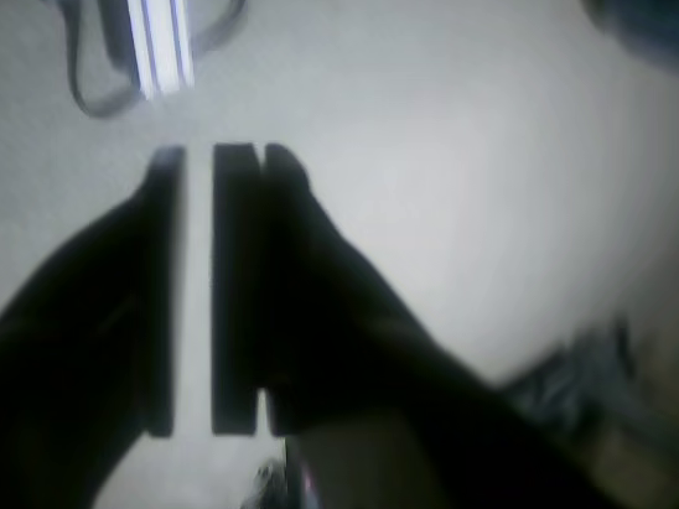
Pixel [367, 134] has a depth from the camera of 83.6 cm.
The distance between the camera and pixel [450, 50] comes out to 83.4 cm.
The distance between the camera and pixel [395, 29] comes out to 77.1 cm.
Measured from the camera, the farther of pixel [109, 128] and pixel [512, 150] is pixel [512, 150].
The distance between the lens and pixel [16, 114] is 57.2 cm.
